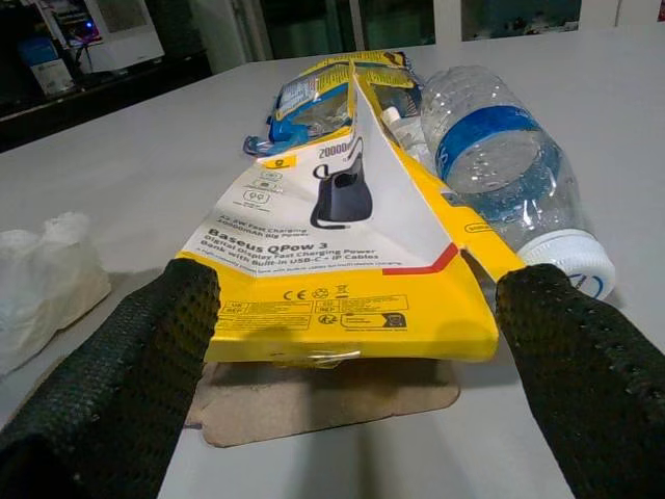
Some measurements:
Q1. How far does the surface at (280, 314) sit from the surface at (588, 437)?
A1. Roughly 94 mm

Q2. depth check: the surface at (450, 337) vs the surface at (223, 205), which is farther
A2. The surface at (223, 205)

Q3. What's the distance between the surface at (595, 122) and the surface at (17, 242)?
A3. Roughly 347 mm

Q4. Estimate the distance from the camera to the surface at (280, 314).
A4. Roughly 140 mm

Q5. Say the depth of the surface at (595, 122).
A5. Roughly 285 mm

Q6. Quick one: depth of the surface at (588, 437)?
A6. Roughly 66 mm

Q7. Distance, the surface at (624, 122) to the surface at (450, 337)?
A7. Roughly 249 mm

